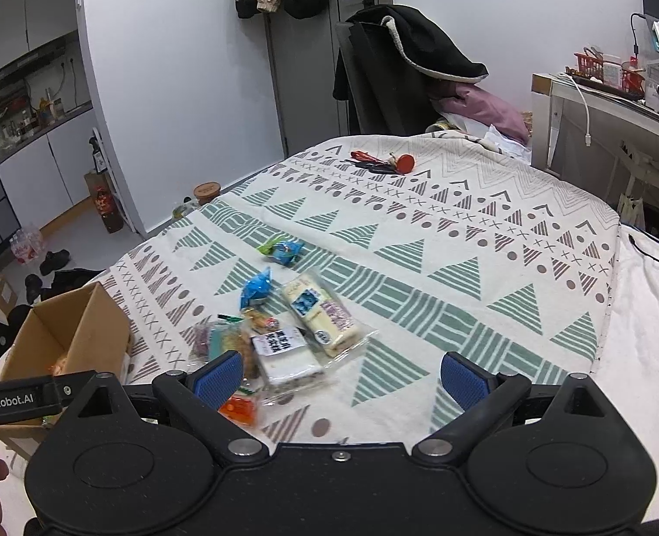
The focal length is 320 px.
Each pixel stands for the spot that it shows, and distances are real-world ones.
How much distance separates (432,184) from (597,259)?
334 mm

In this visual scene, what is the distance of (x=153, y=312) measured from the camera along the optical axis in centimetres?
41.5

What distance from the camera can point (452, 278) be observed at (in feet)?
1.232

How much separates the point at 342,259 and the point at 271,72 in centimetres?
157.8

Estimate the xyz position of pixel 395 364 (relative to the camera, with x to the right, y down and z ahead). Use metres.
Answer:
(0.063, 0.093, 0.299)

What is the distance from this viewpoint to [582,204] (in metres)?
0.464

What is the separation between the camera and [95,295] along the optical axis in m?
0.309

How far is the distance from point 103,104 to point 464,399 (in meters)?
1.547

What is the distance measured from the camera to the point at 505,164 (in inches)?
23.22

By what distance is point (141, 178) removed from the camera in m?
1.296

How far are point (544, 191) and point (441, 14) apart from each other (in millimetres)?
812

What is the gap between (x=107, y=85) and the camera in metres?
0.972

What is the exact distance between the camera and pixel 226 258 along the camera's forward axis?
1.609 ft

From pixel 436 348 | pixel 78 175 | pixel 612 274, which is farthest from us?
pixel 78 175

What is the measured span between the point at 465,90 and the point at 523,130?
23.5 centimetres

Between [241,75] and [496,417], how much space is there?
1.787 metres

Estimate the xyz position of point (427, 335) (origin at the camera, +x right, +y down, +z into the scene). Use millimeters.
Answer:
(100, 69, 318)

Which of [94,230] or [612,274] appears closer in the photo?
[612,274]

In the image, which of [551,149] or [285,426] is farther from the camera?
[551,149]

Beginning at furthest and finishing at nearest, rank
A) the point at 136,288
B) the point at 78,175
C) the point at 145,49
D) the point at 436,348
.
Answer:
the point at 78,175 > the point at 145,49 > the point at 136,288 > the point at 436,348

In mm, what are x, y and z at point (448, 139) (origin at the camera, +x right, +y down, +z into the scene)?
(263, -289, 653)

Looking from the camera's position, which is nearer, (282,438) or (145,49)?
(282,438)

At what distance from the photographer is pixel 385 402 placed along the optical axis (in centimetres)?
26.7
